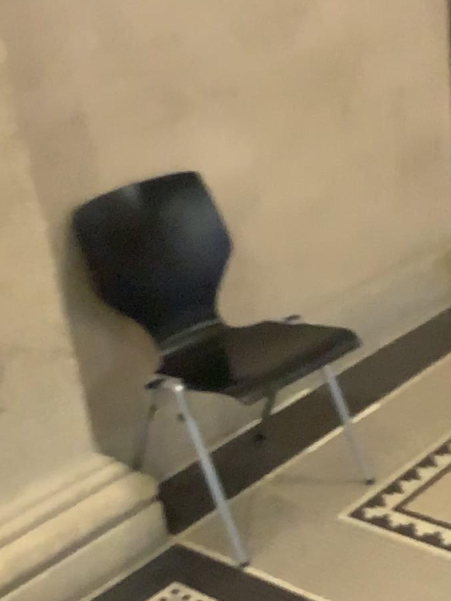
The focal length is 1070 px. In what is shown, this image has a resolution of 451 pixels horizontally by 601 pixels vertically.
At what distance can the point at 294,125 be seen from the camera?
10.5 feet

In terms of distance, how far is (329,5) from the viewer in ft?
10.6

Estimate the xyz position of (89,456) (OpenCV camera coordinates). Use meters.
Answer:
(-0.33, 0.38, 2.60)

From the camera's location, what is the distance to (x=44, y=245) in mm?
2444

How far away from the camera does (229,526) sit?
8.86 feet

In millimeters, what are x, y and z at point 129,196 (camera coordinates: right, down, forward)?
(-238, -258, 2775)

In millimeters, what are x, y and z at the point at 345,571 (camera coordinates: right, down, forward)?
(280, 637, 2466)

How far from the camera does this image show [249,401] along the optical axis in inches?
97.7

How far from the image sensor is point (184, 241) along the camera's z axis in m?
2.86

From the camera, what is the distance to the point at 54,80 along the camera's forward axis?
8.53 ft

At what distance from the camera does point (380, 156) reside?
3.52 metres

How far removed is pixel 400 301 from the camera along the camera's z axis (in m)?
3.75
